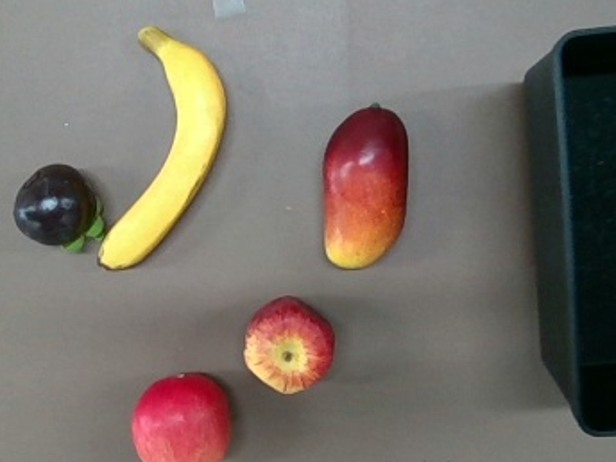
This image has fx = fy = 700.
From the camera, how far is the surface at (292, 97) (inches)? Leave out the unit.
21.5
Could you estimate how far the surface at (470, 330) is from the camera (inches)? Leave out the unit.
22.7
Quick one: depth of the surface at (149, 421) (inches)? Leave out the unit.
20.2
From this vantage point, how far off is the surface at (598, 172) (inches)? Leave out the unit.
21.7
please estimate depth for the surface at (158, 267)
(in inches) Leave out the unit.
22.2
